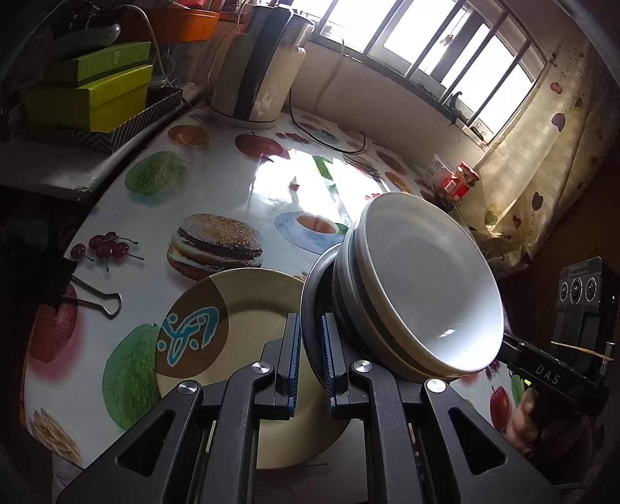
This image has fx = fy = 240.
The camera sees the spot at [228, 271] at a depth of 17 cm.
